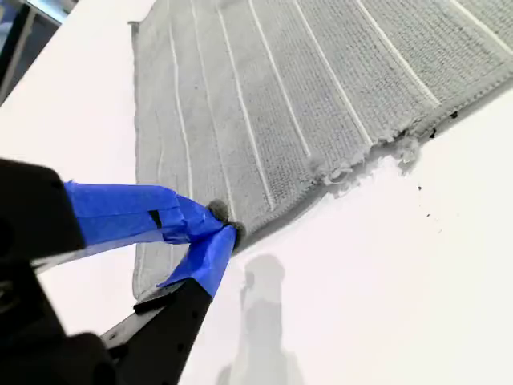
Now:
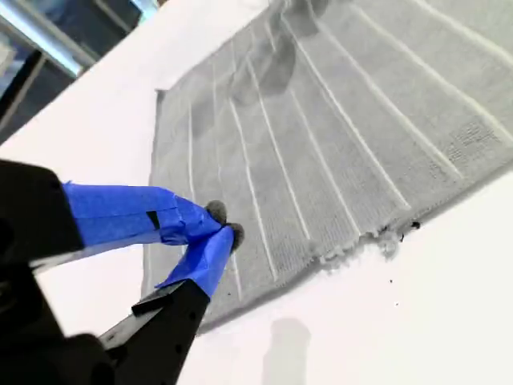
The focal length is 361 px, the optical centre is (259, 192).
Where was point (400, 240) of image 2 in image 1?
[425, 146]
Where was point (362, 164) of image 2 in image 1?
[376, 56]
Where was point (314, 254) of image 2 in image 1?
[317, 175]
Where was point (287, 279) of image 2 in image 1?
[286, 207]
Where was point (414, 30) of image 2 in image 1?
out of view
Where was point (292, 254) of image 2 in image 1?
[292, 178]
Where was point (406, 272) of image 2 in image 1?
[434, 185]
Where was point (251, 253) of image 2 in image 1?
[245, 181]
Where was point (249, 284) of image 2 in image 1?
[245, 216]
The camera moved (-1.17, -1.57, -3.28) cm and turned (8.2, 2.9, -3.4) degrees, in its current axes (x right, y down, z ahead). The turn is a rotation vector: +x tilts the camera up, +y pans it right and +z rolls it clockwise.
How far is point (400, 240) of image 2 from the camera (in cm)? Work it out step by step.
In image 1: (425, 146)
Lens distortion: small
Corrected for the turn = (425, 146) rotated by (-8.2, -2.9, 3.4) degrees = (403, 207)
Disparity in y = 207 − 240 = -33 px
Pixels from centre = 207 − 192 = 15 px
Depth = (focal length × move down − pixels from centre × move ahead) / disparity = (361 × (-1.57) − 15 × (-3.28)) / (-33) = (-566.77 − (-49.2)) / (-33) = -517.57 / (-33) = 15.7 cm
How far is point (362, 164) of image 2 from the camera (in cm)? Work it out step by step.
In image 1: (376, 56)
Lens distortion: small
Corrected for the turn = (376, 56) rotated by (-8.2, -2.9, 3.4) degrees = (358, 120)
Disparity in y = 120 − 164 = -44 px
Pixels from centre = 120 − 192 = -72 px
Depth = (focal length × move down − pixels from centre × move ahead) / disparity = (361 × (-1.57) − (-72) × (-3.28)) / (-44) = (-566.77 − 236.16) / (-44) = -802.93 / (-44) = 18.2 cm
